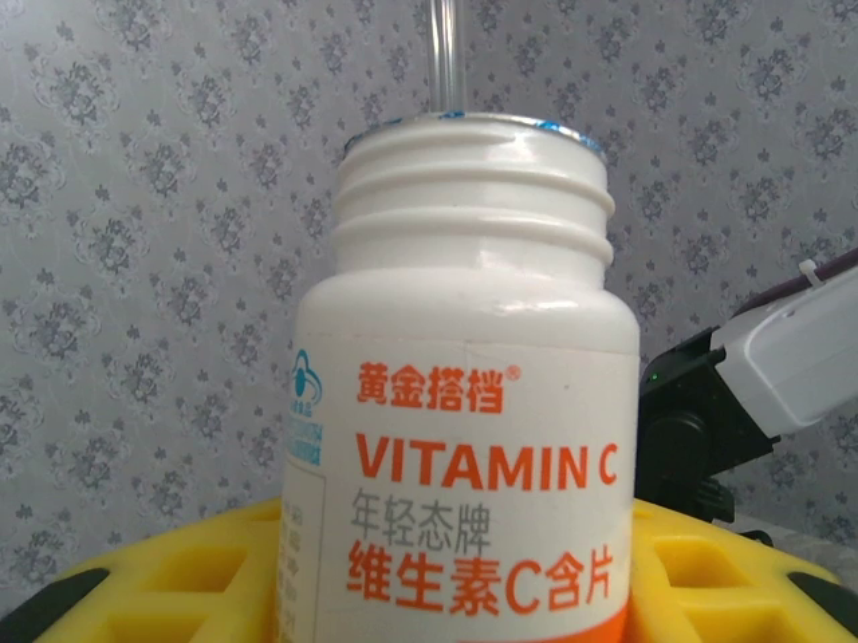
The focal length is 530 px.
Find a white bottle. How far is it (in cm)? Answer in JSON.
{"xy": [457, 492], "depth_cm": 5.0}
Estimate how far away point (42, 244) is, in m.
0.438
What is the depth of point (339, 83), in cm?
65.8
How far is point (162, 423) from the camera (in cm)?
53.4
